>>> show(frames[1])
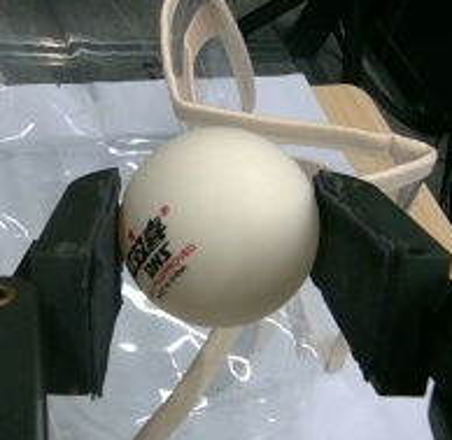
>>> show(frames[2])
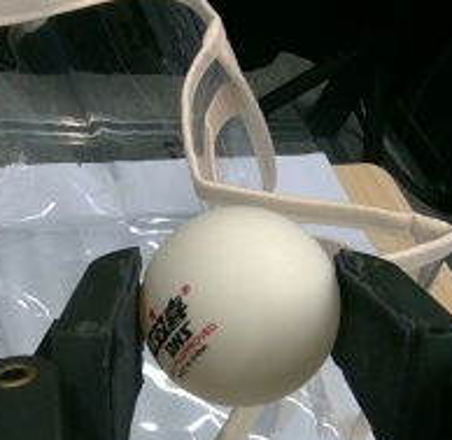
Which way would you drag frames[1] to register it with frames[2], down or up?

down

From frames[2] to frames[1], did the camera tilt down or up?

down

